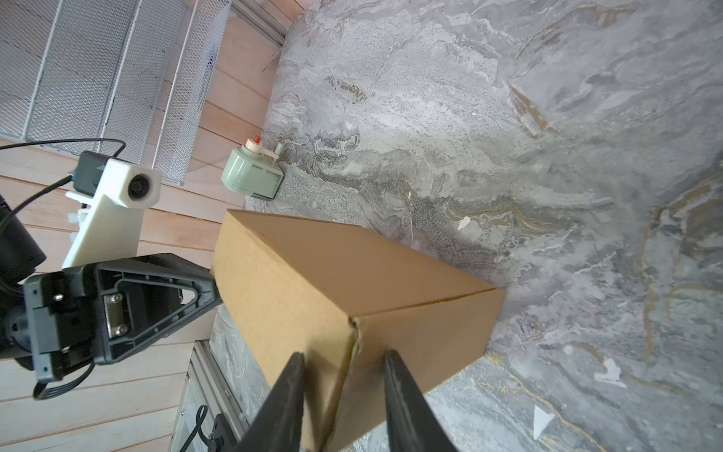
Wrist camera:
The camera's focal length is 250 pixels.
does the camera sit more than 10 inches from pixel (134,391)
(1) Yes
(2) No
1
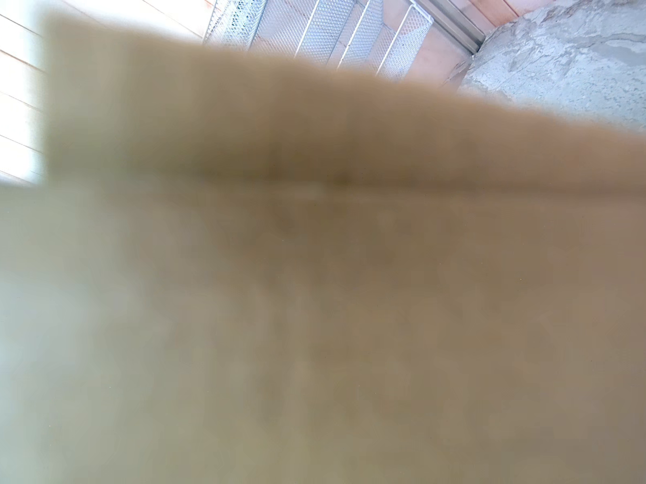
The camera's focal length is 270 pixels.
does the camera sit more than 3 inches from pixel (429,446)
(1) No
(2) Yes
1
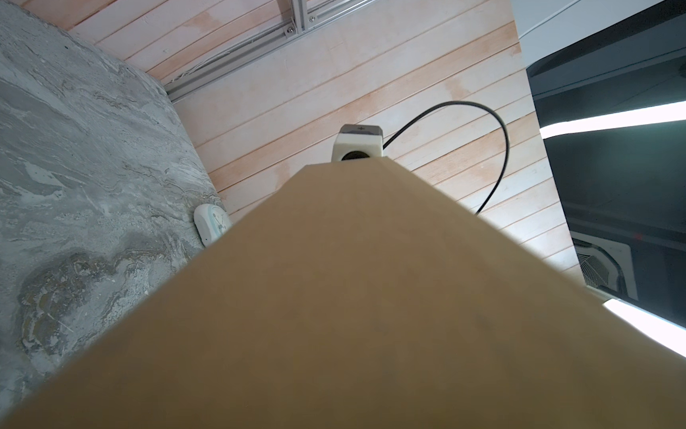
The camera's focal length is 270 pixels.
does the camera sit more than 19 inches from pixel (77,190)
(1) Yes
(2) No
2
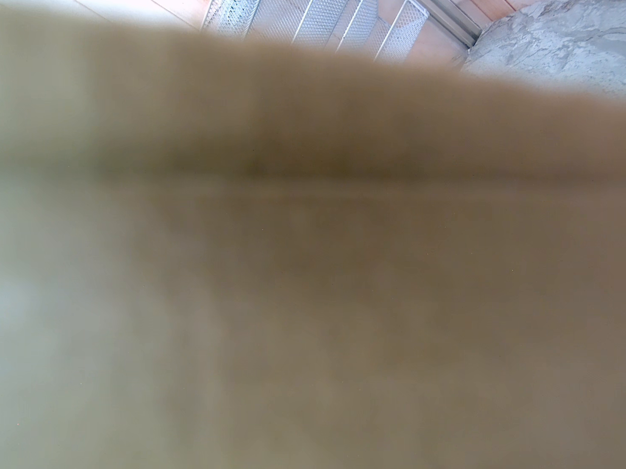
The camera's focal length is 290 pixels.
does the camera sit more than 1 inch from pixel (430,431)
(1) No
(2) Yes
2
